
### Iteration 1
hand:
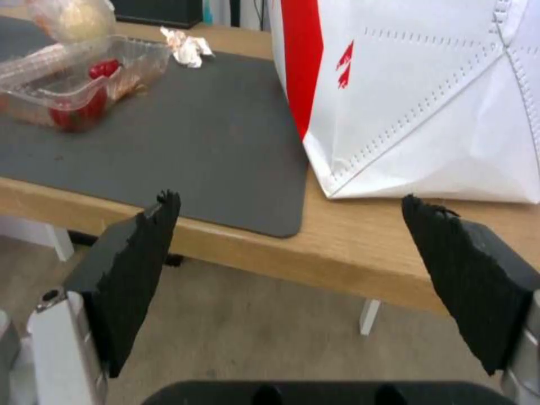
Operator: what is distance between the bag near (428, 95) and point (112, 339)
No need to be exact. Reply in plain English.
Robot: About 22 centimetres, straight-line.

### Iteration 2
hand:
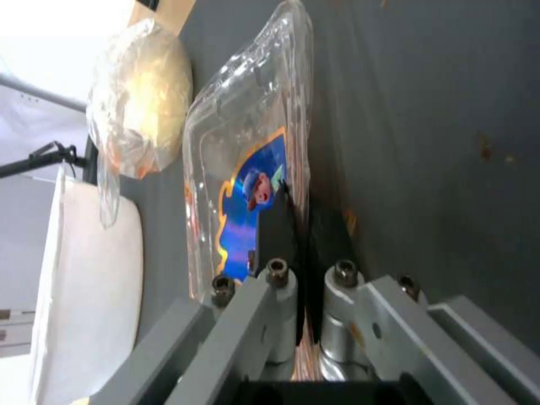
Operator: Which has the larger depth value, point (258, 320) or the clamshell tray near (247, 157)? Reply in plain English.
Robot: Farther: the clamshell tray near (247, 157)
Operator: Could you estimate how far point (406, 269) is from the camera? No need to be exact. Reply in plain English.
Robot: About 11 centimetres from the camera.
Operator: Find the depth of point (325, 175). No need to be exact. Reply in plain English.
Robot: It's 14 centimetres away.
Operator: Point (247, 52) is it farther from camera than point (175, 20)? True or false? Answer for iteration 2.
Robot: False.
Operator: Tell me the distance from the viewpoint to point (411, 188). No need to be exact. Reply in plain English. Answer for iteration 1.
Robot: It's roughly 22 centimetres from the lens.
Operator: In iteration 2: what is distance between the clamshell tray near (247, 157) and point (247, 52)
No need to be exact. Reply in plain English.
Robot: Roughly 5 centimetres in a straight line.
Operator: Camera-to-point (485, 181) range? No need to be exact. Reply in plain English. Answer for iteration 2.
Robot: I'd say 9 centimetres.
